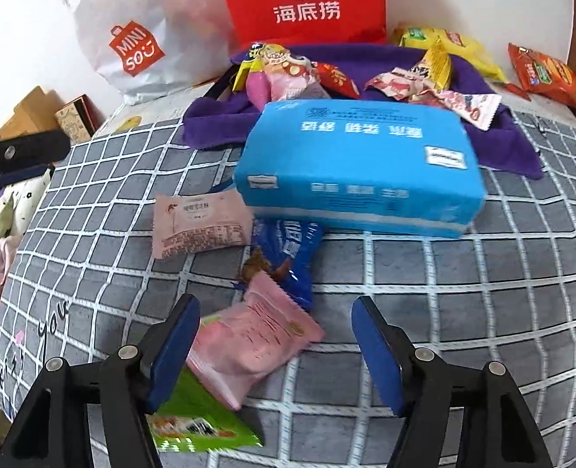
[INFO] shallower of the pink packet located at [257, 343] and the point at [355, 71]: the pink packet located at [257, 343]
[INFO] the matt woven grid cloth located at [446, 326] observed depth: 13.8 cm
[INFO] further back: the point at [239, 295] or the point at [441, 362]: the point at [239, 295]
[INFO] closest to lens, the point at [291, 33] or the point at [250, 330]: the point at [250, 330]
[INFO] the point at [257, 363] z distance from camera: 13.2 cm
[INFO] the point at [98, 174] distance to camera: 29.3 cm
